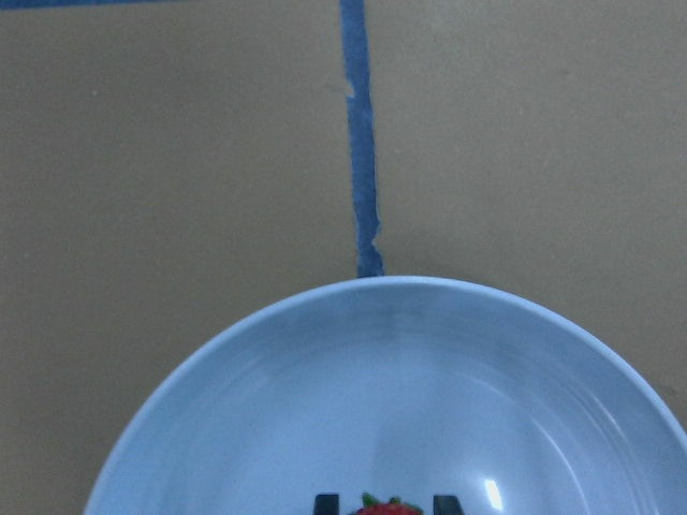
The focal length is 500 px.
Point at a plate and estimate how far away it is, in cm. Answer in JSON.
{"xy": [397, 365], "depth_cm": 17.8}
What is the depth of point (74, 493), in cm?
17.3
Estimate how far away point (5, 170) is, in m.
0.183
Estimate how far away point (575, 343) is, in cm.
16.3
